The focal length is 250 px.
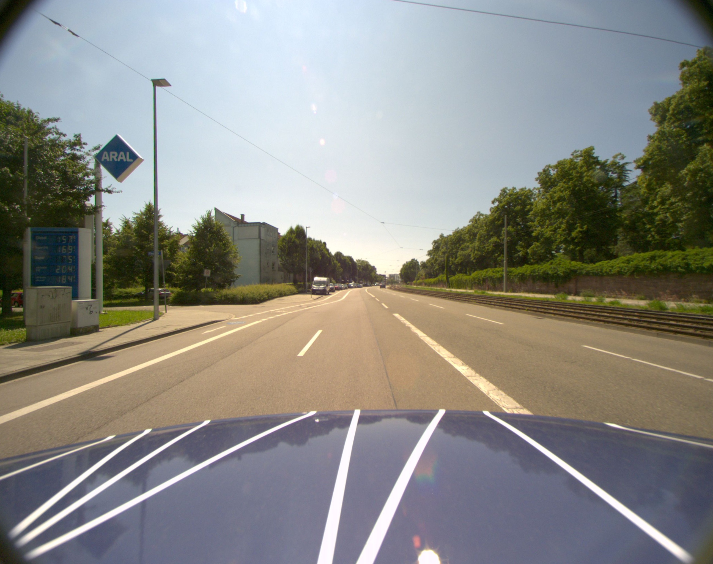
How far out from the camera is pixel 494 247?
3720 cm

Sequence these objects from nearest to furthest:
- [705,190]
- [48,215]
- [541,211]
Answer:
1. [48,215]
2. [705,190]
3. [541,211]

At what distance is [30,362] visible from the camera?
5.31 m

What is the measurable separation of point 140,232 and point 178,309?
14.2 metres

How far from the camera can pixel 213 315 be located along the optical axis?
14.1 metres

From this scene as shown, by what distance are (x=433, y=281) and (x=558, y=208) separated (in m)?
53.9

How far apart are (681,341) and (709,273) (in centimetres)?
1435

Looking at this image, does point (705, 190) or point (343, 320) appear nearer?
point (343, 320)

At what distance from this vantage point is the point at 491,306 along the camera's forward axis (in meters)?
17.2

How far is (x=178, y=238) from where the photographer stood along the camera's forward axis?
92.6ft

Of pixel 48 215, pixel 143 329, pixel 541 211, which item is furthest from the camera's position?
pixel 541 211

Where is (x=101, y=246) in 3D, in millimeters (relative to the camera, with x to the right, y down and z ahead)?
(-11638, -1744, 11377)

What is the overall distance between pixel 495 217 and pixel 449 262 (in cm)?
3636

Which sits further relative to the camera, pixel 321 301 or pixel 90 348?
pixel 321 301

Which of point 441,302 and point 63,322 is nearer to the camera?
point 63,322

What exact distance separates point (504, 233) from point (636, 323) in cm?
2951

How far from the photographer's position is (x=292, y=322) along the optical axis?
36.4ft

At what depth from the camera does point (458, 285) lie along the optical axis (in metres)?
52.6

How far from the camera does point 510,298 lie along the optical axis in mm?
23947

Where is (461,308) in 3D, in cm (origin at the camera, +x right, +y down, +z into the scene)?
(652, 146, 1571)

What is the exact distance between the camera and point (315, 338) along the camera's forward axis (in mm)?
7670

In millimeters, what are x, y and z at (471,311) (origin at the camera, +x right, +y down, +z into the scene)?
(6265, 1486, 13766)

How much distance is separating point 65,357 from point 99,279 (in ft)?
25.1
